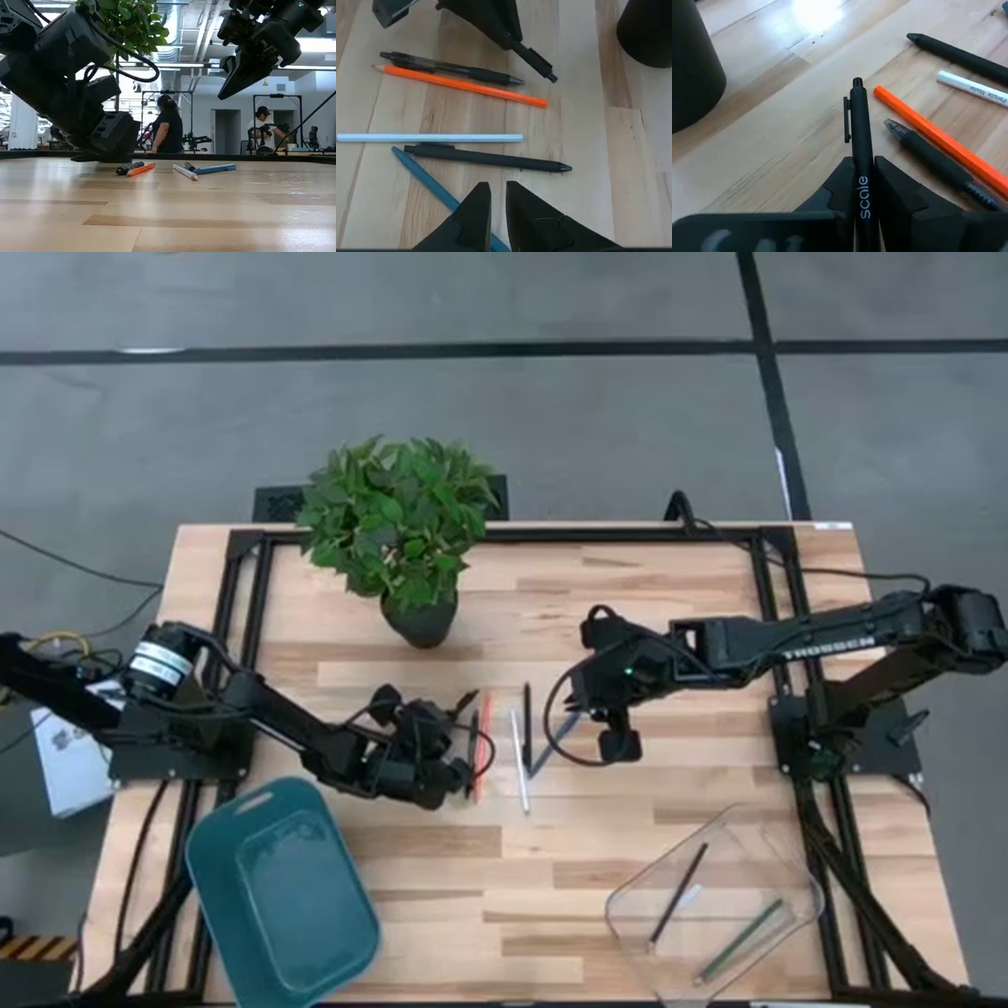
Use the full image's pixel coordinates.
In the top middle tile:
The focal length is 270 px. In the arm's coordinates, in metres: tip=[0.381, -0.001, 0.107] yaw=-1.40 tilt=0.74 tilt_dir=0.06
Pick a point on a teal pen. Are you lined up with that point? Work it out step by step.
Teal pen: pixel (433, 185)
Where the gripper would land, going straight down: (470, 221)
Error right in the image ≈ -0.031 m
Error up in the image ≈ 0.028 m
Image right, in the arm's axes = (cos(yaw), sin(yaw)) = (cos(-1.40), sin(-1.40)) = (0.170, -0.985)
Image up, in the arm's axes = (-sin(yaw), cos(yaw)) = (0.985, 0.170)
Move = error right × image right + error up × image up = -0.031 × (0.170, -0.985) + 0.028 × (0.985, 0.170) = (0.022, 0.035) m
Goal = tip + move = (0.381, -0.001) + (0.022, 0.035) = (0.403, 0.034) m
Length of the move = √(0.022² + 0.035²) = 0.041 m
Lined up (within 0.02 m)? 0.041 ≥ 0.02, so no
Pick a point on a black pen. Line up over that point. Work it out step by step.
Black pen: pixel (450, 69)
Where the gripper would land, going straight down: (470, 221)
Error right in the image ≈ -0.020 m
Error up in the image ≈ 0.143 m
Image right, in the arm's axes = (cos(yaw), sin(yaw)) = (cos(-1.40), sin(-1.40)) = (0.170, -0.985)
Image up, in the arm's axes = (-sin(yaw), cos(yaw)) = (0.985, 0.170)
Move = error right × image right + error up × image up = -0.020 × (0.170, -0.985) + 0.143 × (0.985, 0.170) = (0.137, 0.044) m
Goal = tip + move = (0.381, -0.001) + (0.137, 0.044) = (0.518, 0.043) m
Length of the move = √(0.137² + 0.044²) = 0.144 m
Lined up before moving (within 0.02 m)? 0.144 ≥ 0.02, so no
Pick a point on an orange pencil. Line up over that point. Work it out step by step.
Orange pencil: pixel (471, 84)
Where the gripper would land, going straight down: (470, 221)
Error right in the image ≈ 0.001 m
Error up in the image ≈ 0.127 m
Image right, in the arm's axes = (cos(yaw), sin(yaw)) = (cos(-1.40), sin(-1.40)) = (0.170, -0.985)
Image up, in the arm's axes = (-sin(yaw), cos(yaw)) = (0.985, 0.170)
Move = error right × image right + error up × image up = 0.001 × (0.170, -0.985) + 0.127 × (0.985, 0.170) = (0.125, 0.021) m
Goal = tip + move = (0.381, -0.001) + (0.125, 0.021) = (0.506, 0.020) m
Length of the move = √(0.125² + 0.021²) = 0.127 m
Lined up before moving (within 0.02 m)? 0.127 ≥ 0.02, so no
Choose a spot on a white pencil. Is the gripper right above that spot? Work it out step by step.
White pencil: pixel (429, 138)
Where the gripper would land, going straight down: (470, 221)
Error right in the image ≈ -0.037 m
Error up in the image ≈ 0.070 m
Image right, in the arm's axes = (cos(yaw), sin(yaw)) = (cos(-1.40), sin(-1.40)) = (0.170, -0.985)
Image up, in the arm's axes = (-sin(yaw), cos(yaw)) = (0.985, 0.170)
Move = error right × image right + error up × image up = -0.037 × (0.170, -0.985) + 0.070 × (0.985, 0.170) = (0.063, 0.048) m
Goal = tip + move = (0.381, -0.001) + (0.063, 0.048) = (0.444, 0.047) m
Length of the move = √(0.063² + 0.048²) = 0.079 m
Lined up (within 0.02 m)? 0.079 ≥ 0.02, so no
